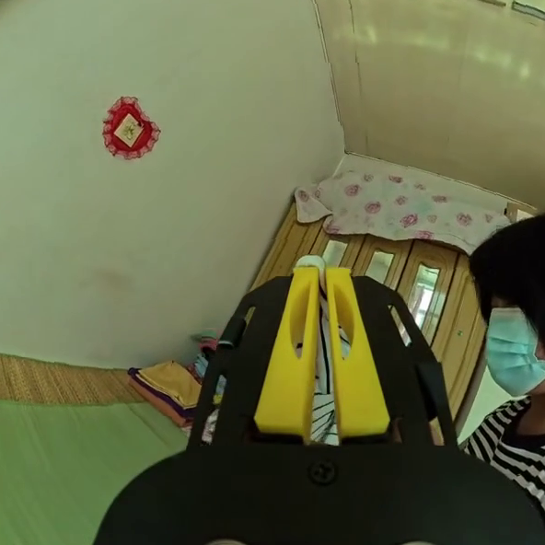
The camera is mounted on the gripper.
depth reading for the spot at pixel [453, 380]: 1.97 m
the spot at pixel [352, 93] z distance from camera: 2.74 m
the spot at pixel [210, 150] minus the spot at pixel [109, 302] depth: 0.26 m
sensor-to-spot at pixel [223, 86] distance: 1.58 m
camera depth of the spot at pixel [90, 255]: 1.30 m
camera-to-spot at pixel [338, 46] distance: 2.20 m
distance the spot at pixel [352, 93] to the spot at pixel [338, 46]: 0.67 m
